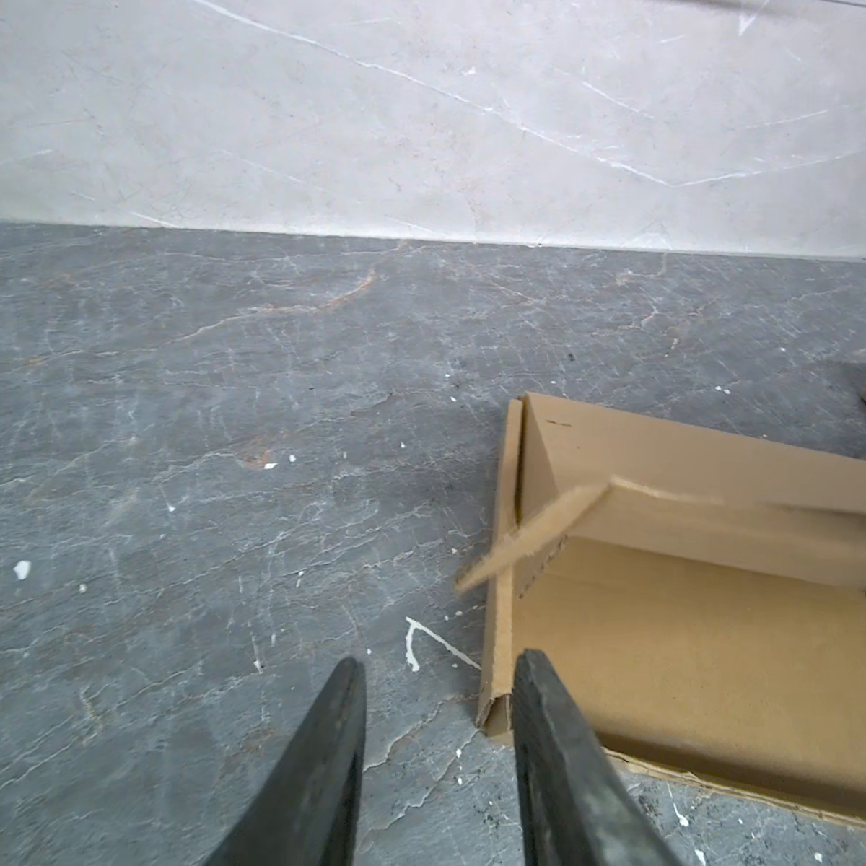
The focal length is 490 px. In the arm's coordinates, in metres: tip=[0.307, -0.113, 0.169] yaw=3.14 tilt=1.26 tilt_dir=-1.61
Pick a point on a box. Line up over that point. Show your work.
Box: at (694, 662)
Spot straight below the gripper: (395, 824)
Offset right in the picture ≈ 0.158 m
Offset up in the picture ≈ 0.064 m
Picture right, in the arm's axes = (cos(yaw), sin(yaw)) = (cos(3.14), sin(3.14)) = (-1.000, 0.002)
Picture up, in the arm's axes = (-sin(yaw), cos(yaw)) = (-0.002, -1.000)
Move = offset right * picture right + offset up * picture up = 0.158 * (-1.000, 0.002) + 0.064 * (-0.002, -1.000) = (-0.158, -0.064) m
Goal = tip + move = (0.307, -0.113) + (-0.158, -0.064) = (0.149, -0.177) m
Length of the move = sqrt((-0.158)^2 + (-0.064)^2) = 0.170 m
Lined up to begin with (within 0.02 m)? 0.170 >= 0.02, so no
